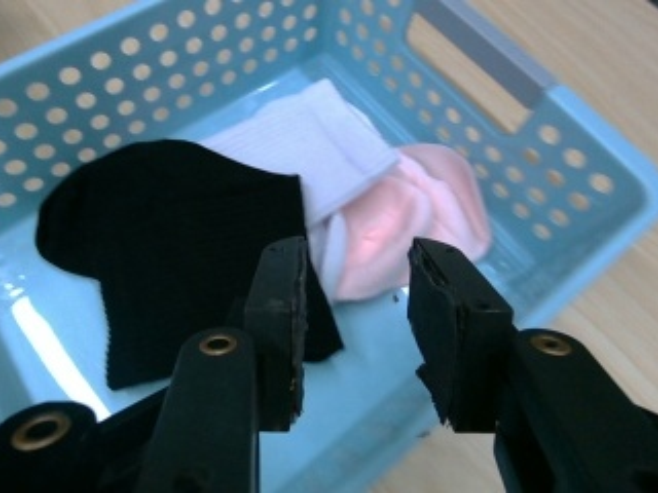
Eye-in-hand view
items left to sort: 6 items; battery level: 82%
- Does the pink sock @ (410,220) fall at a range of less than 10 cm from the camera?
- no
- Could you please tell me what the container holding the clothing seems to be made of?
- Light blue plastic
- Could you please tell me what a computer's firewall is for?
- Blocking unwanted network traffic
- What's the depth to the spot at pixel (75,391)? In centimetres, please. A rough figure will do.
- 21 cm
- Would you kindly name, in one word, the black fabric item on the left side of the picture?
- Sock
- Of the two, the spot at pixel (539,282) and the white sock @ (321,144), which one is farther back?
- the white sock @ (321,144)
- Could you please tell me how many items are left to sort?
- 6 items
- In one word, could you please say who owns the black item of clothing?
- Unknown
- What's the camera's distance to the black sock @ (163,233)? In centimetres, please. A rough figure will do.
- 20 cm
